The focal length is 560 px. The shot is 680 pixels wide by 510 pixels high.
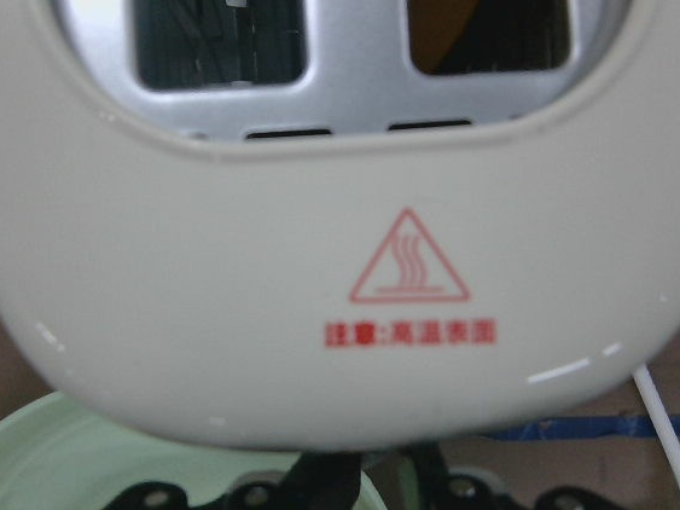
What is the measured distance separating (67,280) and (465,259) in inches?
2.31

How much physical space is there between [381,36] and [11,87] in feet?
0.181

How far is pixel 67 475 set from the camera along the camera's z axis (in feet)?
0.749

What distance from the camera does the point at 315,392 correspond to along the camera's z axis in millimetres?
83

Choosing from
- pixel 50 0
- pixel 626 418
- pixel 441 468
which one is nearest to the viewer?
pixel 50 0

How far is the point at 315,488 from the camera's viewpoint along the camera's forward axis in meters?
0.114

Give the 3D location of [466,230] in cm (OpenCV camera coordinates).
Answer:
(1.9, -0.4, 8.3)

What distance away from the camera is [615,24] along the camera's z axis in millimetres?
86

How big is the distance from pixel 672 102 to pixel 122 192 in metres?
0.084

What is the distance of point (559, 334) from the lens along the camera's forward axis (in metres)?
0.085

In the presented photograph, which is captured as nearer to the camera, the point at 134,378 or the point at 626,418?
the point at 134,378

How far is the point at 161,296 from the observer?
3.20 inches

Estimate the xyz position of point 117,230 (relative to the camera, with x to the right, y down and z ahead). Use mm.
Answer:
(-32, -4, 81)

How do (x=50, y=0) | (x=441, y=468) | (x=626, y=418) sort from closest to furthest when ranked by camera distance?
(x=50, y=0), (x=441, y=468), (x=626, y=418)

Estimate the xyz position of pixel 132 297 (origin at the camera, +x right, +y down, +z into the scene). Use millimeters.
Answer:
(-30, 6, 81)

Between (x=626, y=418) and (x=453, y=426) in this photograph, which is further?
(x=626, y=418)

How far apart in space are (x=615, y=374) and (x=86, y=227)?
8.4cm

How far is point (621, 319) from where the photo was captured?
0.285ft

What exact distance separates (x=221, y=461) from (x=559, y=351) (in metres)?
0.185

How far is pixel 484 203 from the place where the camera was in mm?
83

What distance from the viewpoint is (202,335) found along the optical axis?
82 millimetres

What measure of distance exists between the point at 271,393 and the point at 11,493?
0.662 feet

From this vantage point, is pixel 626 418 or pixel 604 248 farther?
pixel 626 418
